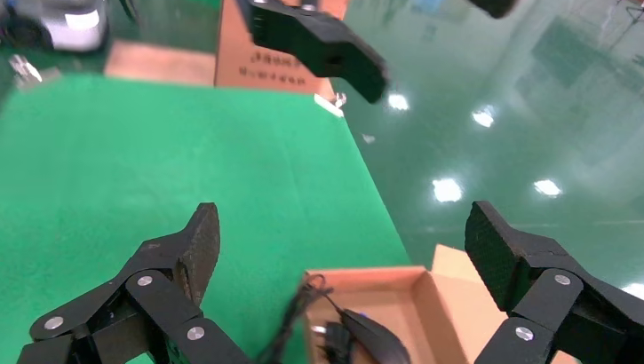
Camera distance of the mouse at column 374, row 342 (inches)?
From the viewpoint of this photo, the mouse at column 374, row 342 is 18.0 in away.
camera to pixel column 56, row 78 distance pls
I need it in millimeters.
The camera sees pixel column 56, row 78 at a depth of 683 mm.
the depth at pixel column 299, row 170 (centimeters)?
Along the camera's viewing axis, pixel column 299, row 170 is 68.3 cm out.
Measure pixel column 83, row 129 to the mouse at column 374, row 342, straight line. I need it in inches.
Measured in 3D, the distance from pixel column 83, row 129 to the mouse at column 374, row 342 is 21.5 in.
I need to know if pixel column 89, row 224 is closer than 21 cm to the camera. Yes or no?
no
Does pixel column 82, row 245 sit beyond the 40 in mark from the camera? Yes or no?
no
